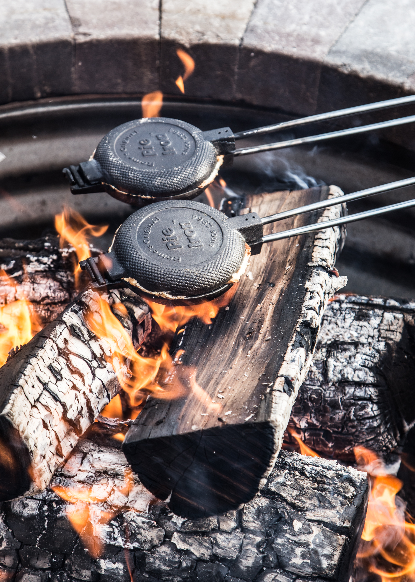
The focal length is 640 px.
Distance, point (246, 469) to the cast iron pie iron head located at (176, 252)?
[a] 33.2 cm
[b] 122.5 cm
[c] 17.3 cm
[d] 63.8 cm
[c] 17.3 cm
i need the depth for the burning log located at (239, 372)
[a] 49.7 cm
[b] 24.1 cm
[a] 49.7 cm
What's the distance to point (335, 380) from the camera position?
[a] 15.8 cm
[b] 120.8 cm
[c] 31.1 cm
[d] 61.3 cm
[d] 61.3 cm
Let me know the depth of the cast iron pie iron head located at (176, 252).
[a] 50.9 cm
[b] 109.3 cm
[a] 50.9 cm
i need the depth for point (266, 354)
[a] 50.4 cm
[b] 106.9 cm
[a] 50.4 cm
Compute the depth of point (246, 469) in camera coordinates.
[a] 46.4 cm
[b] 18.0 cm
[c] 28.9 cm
[a] 46.4 cm
